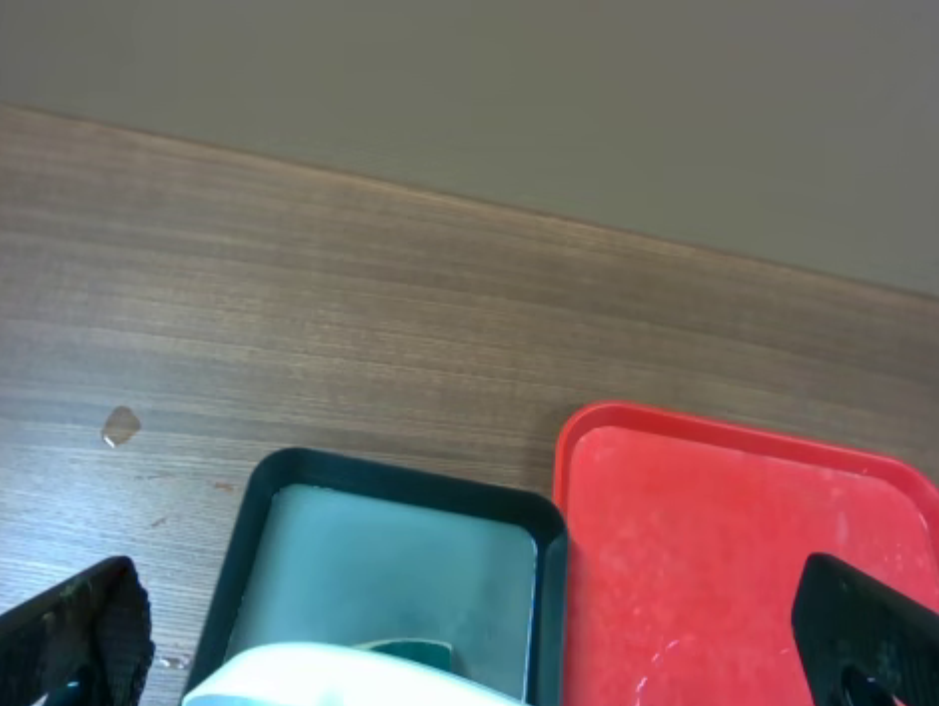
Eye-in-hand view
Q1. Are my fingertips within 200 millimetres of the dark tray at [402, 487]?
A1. nope

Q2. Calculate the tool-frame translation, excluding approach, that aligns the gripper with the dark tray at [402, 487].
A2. left by 43 millimetres, down by 173 millimetres

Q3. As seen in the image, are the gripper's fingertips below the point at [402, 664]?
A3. nope

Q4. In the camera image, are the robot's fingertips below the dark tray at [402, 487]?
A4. yep

